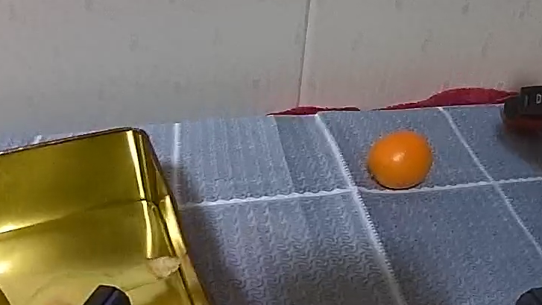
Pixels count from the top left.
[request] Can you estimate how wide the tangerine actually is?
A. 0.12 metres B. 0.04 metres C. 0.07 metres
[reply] B
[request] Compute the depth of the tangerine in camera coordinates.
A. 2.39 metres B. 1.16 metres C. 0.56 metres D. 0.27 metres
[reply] D
